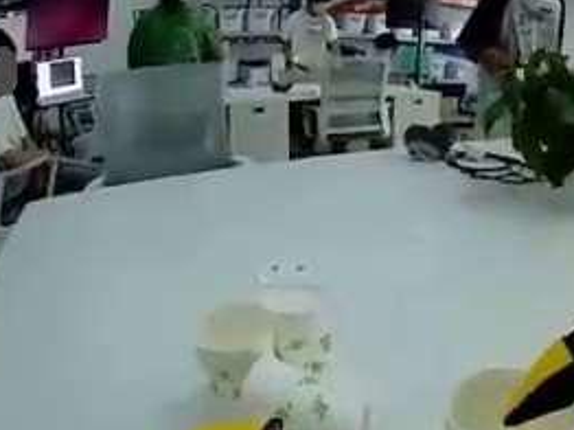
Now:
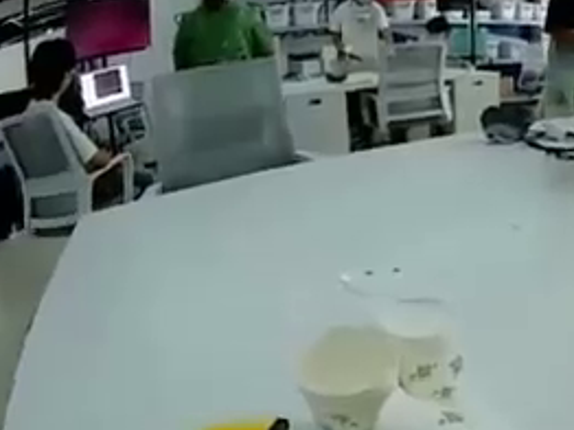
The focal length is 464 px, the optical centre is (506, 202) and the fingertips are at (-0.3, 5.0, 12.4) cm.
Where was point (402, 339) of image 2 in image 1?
[276, 314]
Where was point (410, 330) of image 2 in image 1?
[284, 307]
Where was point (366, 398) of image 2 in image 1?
[242, 359]
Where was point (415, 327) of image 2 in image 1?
[289, 305]
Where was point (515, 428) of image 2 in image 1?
[375, 404]
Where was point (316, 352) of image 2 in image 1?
[208, 322]
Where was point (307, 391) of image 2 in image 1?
[198, 351]
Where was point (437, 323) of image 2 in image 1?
[309, 304]
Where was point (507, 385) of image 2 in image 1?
[375, 368]
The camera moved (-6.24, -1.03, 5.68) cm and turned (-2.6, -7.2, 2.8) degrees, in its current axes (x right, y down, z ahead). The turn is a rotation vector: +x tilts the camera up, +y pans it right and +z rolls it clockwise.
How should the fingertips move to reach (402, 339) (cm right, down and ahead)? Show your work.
In image 1: (276, 314)
Lens distortion: too large to triangulate
Depth by eye ≈ 29.3 cm
Right of the camera ≈ -6.9 cm
Down from the camera ≈ 9.1 cm
Offset = (right, down, depth) − fingertips = (-6.9, 9.1, 29.3) − (-0.3, 5.0, 12.4) = (-6.6, 4.1, 16.9) cm
Would closing now pinch that exact spot? no
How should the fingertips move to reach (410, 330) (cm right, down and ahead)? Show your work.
In image 1: (284, 307)
Lens distortion: too large to triangulate
Depth by eye ≈ 30.0 cm
Right of the camera ≈ -6.4 cm
Down from the camera ≈ 8.6 cm
Offset = (right, down, depth) − fingertips = (-6.4, 8.6, 30.0) − (-0.3, 5.0, 12.4) = (-6.1, 3.6, 17.6) cm
Would closing now pinch that exact spot? no
